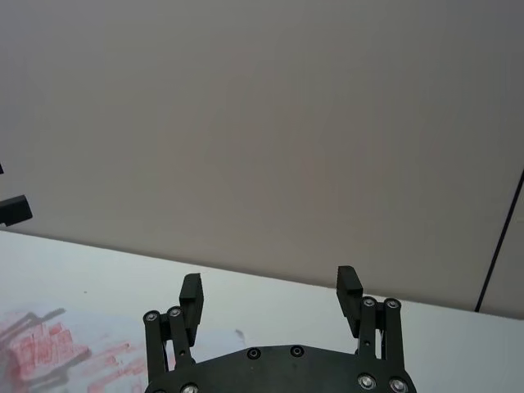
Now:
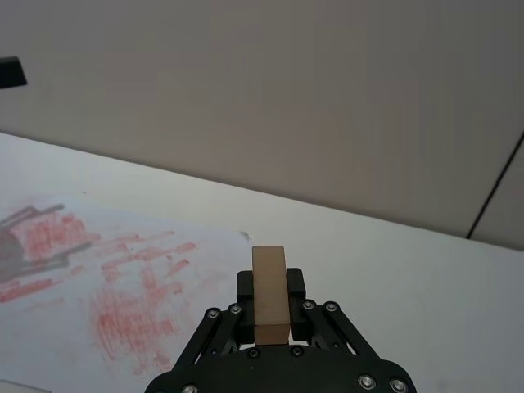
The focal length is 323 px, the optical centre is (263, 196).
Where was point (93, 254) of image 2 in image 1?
[80, 372]
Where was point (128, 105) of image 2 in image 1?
[119, 201]
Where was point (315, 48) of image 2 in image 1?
[295, 142]
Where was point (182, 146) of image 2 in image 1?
[173, 237]
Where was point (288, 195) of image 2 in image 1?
[283, 279]
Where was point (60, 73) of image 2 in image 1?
[55, 175]
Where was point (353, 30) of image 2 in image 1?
[328, 125]
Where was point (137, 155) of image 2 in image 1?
[129, 247]
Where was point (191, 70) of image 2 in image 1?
[178, 167]
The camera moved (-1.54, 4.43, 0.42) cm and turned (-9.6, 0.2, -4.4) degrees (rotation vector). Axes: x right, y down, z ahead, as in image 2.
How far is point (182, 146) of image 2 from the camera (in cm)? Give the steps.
Match in image 1: (173, 237)
Lens distortion: small
With the camera's turn undone = (173, 237) rotated by (9.6, -0.2, 4.4) degrees = (171, 176)
Disparity in y = 176 − 146 = 30 px
Pixels from centre = 176 − 196 = -20 px
Depth = (focal length × move down − pixels from centre × move ahead) / disparity = (323 × 4.43 − (-20) × 0.42) / 30 = (1430.89 − (-8.4)) / 30 = 1439.29 / 30 = 48.0 cm
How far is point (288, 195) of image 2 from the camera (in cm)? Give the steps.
Match in image 1: (283, 279)
Lens distortion: small
With the camera's turn undone = (283, 279) rotated by (9.6, -0.2, 4.4) degrees = (277, 224)
Disparity in y = 224 − 195 = 29 px
Pixels from centre = 224 − 196 = 28 px
Depth = (focal length × move down − pixels from centre × move ahead) / disparity = (323 × 4.43 − 28 × 0.42) / 29 = (1430.89 − 11.76) / 29 = 1419.13 / 29 = 48.9 cm
